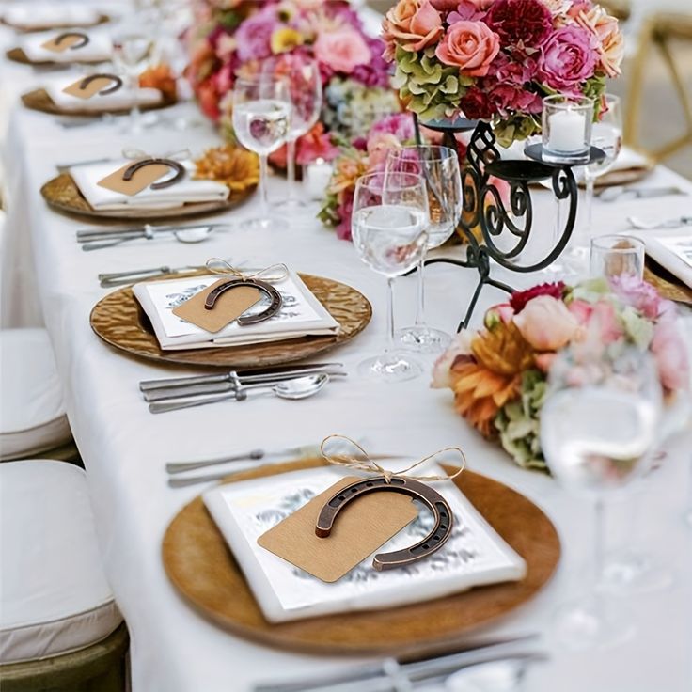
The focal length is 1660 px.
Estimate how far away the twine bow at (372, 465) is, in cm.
159.8
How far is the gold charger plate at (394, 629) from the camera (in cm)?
140.4
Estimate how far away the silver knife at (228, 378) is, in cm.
180.6
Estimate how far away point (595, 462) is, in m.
1.334
